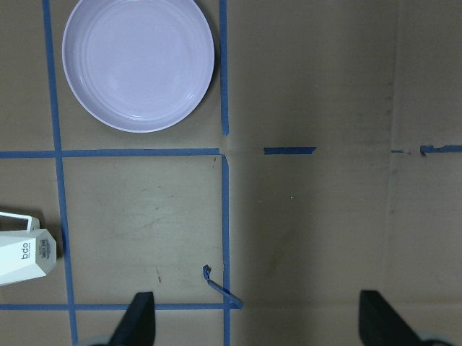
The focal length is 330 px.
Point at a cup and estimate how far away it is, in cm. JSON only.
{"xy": [20, 258], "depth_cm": 43.6}
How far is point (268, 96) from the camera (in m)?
0.47
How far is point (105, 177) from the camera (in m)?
0.48
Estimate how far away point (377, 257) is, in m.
0.50
